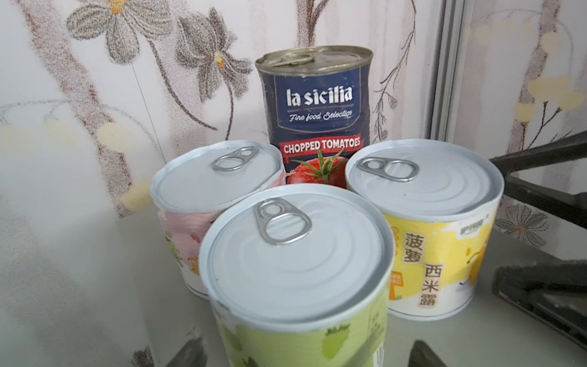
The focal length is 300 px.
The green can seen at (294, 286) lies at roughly 100 mm from the camera.
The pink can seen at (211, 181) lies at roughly 164 mm from the camera.
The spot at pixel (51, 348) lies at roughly 352 mm from the camera.
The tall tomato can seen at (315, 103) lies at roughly 164 mm from the camera.
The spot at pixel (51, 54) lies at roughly 275 mm from the camera.
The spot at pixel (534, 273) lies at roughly 114 mm from the camera.
